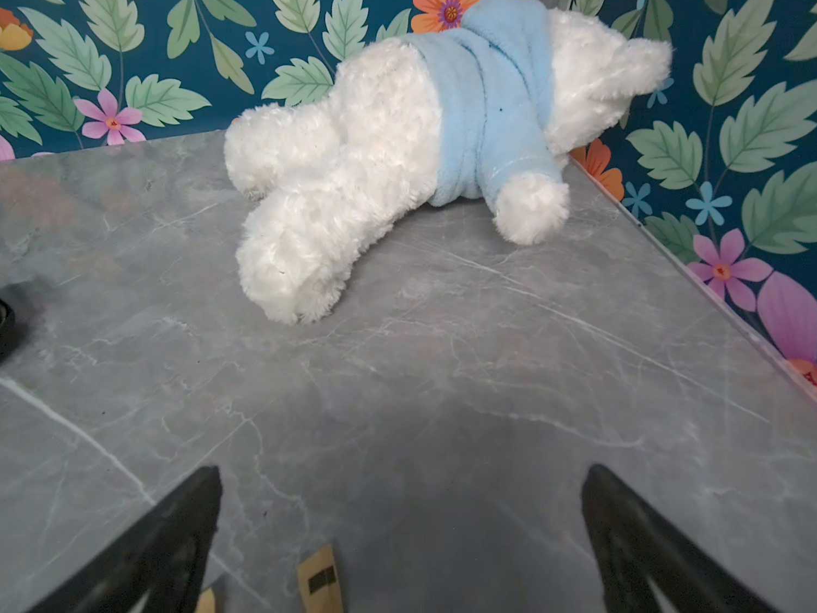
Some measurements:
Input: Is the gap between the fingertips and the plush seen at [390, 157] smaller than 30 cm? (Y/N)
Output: Y
